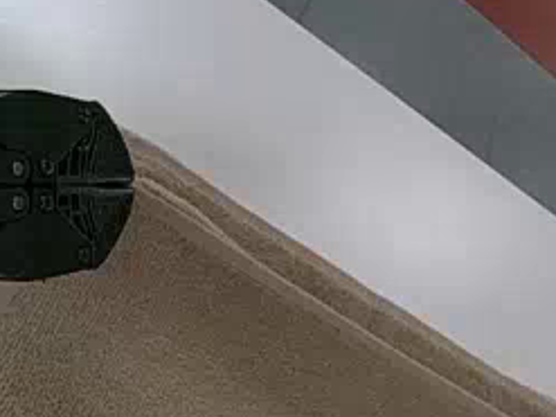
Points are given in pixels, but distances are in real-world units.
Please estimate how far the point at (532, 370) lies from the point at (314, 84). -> ~0.280m
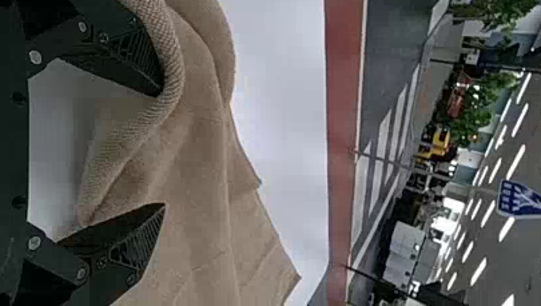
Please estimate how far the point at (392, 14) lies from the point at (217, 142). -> ~3.818m
